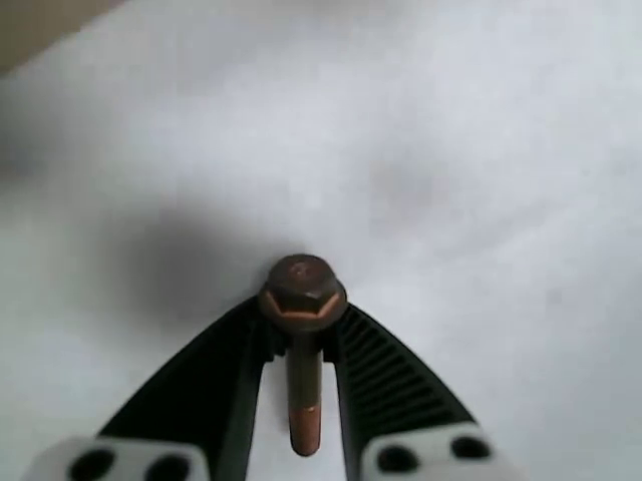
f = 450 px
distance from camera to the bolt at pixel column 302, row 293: 11 cm
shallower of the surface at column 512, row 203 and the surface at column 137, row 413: the surface at column 137, row 413
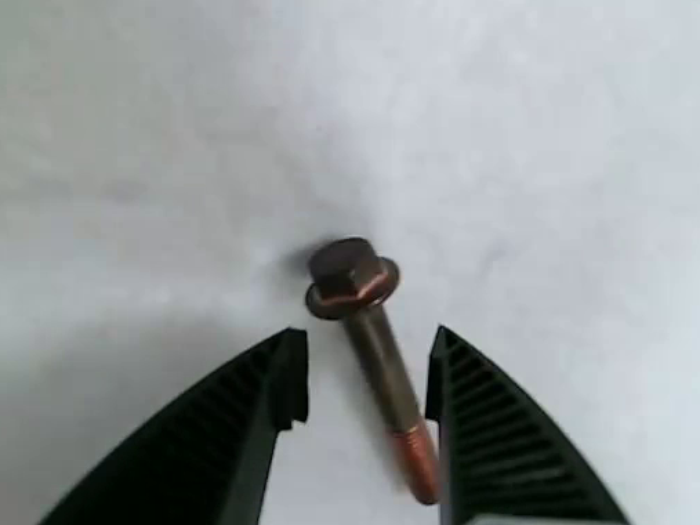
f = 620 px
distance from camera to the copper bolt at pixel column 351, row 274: 13 cm
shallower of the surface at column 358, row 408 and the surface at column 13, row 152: the surface at column 13, row 152
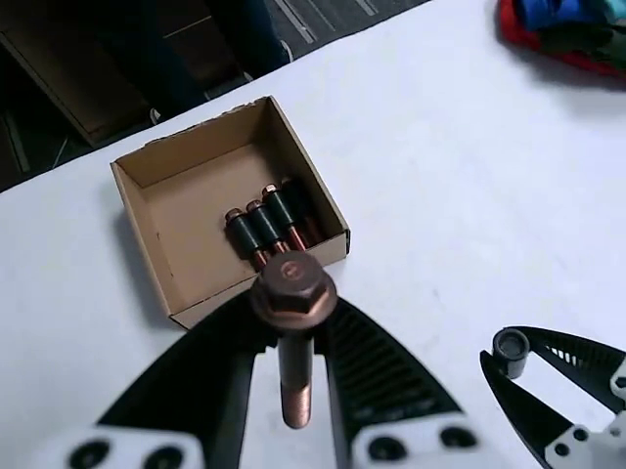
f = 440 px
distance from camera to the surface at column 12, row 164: 129 cm
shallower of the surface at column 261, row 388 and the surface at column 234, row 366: the surface at column 234, row 366
